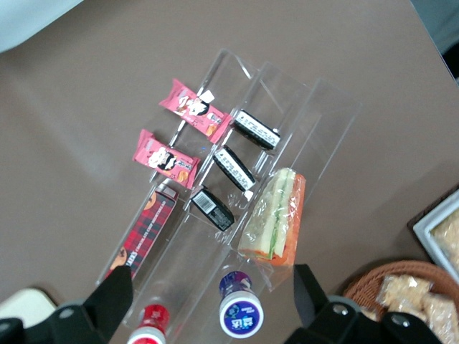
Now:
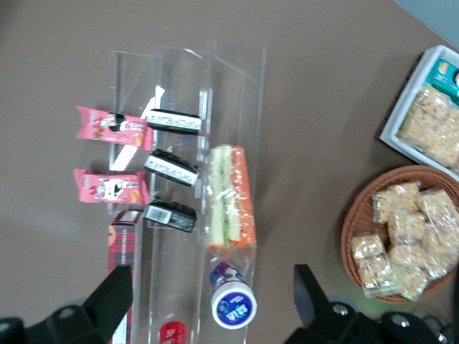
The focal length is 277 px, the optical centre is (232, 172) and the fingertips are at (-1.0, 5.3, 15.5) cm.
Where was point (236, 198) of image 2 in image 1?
[288, 219]
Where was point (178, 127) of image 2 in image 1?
[258, 137]
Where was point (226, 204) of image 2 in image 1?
[279, 220]
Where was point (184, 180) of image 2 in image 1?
[240, 184]
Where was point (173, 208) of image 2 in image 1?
[218, 203]
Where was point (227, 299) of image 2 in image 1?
[240, 306]
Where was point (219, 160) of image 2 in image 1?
[282, 180]
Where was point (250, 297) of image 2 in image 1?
[260, 313]
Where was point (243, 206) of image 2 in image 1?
[291, 229]
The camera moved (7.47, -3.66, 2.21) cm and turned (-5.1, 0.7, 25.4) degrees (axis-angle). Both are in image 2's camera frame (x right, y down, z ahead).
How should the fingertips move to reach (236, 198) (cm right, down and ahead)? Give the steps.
In image 1: (288, 219)
Lens distortion: small
Corrected for the turn = (288, 219) rotated by (5.1, -0.7, -25.4) degrees = (293, 167)
Disparity in x = 293 − 236 = 57 px
Pixels from centre = 293 − 232 = 61 px
Depth = (focal length × move right − pixels from centre × move ahead) / disparity = (277 × 7.47 − 61 × 2.21) / 57 = (2069.19 − 134.81) / 57 = 1934.38 / 57 = 33.9 cm
Right of the camera = (x − centre x) × depth / focal length = (236 − 232) × 33.9 / 277 = 0.5 cm
Down from the camera = (y − centre y) × depth / focal length = (198 − 172) × 33.9 / 277 = 3.2 cm
From the fingertips = (right, down, depth) − fingertips = (0.5, 3.2, 33.9) − (-1.0, 5.3, 15.5) = (1.5, -2.1, 18.4) cm
Between the fingers? no
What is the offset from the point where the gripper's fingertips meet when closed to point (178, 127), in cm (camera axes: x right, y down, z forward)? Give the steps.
In image 1: (258, 137)
Lens distortion: small
Corrected for the turn = (258, 137) rotated by (5.1, -0.7, -25.4) degrees = (232, 105)
Disparity in x = 232 − 178 = 54 px
Pixels from centre = 232 − 232 = 0 px
Depth = (focal length × move right − pixels from centre × move ahead) / disparity = (277 × 7.47 − 0 × 2.21) / 54 = (2069.19 − 0) / 54 = 2069.19 / 54 = 38.3 cm
Right of the camera = (x − centre x) × depth / focal length = (178 − 232) × 38.3 / 277 = -7.5 cm
Down from the camera = (y − centre y) × depth / focal length = (127 − 172) × 38.3 / 277 = -6.2 cm
From the fingertips = (right, down, depth) − fingertips = (-7.5, -6.2, 38.3) − (-1.0, 5.3, 15.5) = (-6.5, -11.5, 22.8) cm
Between the fingers? no
